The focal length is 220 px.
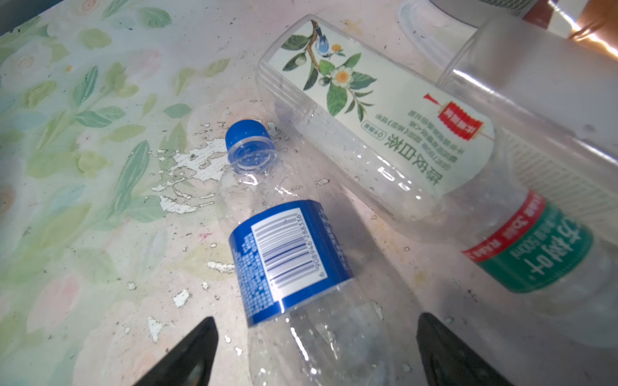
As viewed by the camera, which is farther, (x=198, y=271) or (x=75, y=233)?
(x=75, y=233)

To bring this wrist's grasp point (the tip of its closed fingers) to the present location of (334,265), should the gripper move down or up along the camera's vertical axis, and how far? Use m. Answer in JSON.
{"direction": "up", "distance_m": 0.025}

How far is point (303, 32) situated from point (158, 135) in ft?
0.514

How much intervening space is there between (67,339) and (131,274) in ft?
0.187

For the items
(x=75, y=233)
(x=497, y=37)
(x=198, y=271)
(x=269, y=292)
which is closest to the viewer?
(x=269, y=292)

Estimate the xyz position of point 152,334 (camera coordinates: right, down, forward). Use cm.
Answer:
(-10.9, 8.4, 14.7)

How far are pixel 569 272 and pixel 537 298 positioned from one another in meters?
0.016

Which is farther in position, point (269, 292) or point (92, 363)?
point (92, 363)

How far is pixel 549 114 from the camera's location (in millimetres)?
100

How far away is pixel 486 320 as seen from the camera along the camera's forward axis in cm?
12.6

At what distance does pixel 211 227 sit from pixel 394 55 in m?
0.202

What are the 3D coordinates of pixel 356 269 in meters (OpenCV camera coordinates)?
(0.027, 0.041, 0.142)

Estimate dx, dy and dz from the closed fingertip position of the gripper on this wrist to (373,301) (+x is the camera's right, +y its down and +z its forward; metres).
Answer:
(0.038, 0.007, 0.041)

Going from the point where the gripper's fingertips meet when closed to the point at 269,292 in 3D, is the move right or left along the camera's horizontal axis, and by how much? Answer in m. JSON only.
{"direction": "left", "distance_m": 0.018}

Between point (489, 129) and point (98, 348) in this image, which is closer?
point (489, 129)

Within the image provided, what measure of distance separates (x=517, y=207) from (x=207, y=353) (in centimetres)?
13.8

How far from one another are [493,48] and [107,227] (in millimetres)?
281

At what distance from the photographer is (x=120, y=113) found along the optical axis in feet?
0.686

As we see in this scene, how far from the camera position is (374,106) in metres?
0.106

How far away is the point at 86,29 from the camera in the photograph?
0.255 metres

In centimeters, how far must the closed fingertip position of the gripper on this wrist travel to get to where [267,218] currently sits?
4.8

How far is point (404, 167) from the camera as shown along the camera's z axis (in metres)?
0.097

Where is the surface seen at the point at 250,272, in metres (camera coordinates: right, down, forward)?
(-0.028, 0.030, 0.097)

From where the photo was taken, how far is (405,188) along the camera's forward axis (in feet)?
0.325

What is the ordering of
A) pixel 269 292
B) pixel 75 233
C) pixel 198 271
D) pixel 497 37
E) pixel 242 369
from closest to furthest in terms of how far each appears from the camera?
pixel 269 292, pixel 497 37, pixel 242 369, pixel 198 271, pixel 75 233

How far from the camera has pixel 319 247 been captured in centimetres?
9.6

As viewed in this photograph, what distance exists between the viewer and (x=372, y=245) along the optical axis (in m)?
0.145
